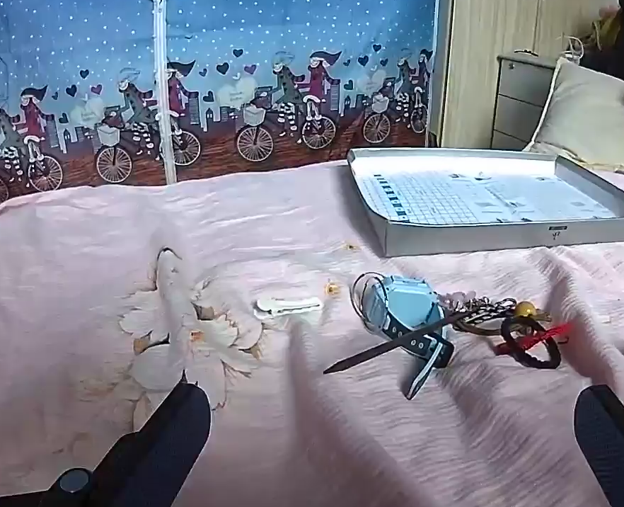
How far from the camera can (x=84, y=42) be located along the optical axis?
838mm

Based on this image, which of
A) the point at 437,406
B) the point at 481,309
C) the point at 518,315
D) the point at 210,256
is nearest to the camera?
the point at 437,406

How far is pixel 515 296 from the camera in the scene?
35.0cm

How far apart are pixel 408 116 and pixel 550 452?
119.6 centimetres

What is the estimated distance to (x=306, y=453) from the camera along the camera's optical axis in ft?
0.720

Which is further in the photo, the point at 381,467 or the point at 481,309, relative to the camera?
the point at 481,309

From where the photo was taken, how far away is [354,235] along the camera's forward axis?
1.458 feet

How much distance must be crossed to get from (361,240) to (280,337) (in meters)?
0.162

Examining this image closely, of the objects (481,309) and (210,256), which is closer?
(481,309)

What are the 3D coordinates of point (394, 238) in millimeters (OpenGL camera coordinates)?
(76, 13, -395)

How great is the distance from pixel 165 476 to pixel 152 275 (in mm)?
317

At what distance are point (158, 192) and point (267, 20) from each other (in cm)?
61.8

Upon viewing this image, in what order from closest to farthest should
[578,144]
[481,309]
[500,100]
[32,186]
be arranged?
1. [481,309]
2. [578,144]
3. [32,186]
4. [500,100]

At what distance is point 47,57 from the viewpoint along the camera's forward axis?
82.0cm

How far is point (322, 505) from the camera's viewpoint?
0.612ft

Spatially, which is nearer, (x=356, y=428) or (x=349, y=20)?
(x=356, y=428)

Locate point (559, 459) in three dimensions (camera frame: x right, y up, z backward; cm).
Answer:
(12.1, -10.5, -17.6)

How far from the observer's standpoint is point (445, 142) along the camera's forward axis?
4.485 ft

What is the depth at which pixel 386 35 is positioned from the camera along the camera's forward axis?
1060 mm

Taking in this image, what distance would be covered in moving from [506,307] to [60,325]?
0.364 m

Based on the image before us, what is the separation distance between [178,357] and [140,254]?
0.577 ft

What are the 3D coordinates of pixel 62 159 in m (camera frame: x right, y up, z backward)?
(-0.638, 0.232, -0.950)

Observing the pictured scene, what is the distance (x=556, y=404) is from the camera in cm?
22.5
